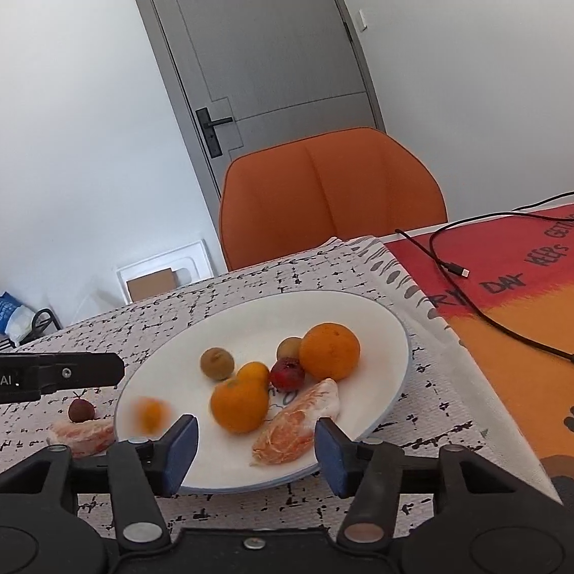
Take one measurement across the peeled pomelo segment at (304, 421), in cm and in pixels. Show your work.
Actual size ≈ 6.7 cm
Endpoints: (257, 463), (338, 392)
Size in pixels = √((338 - 257)² + (463 - 392)²) = 108 px
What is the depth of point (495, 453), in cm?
16.7
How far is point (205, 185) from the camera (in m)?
1.62
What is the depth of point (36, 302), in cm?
186.7
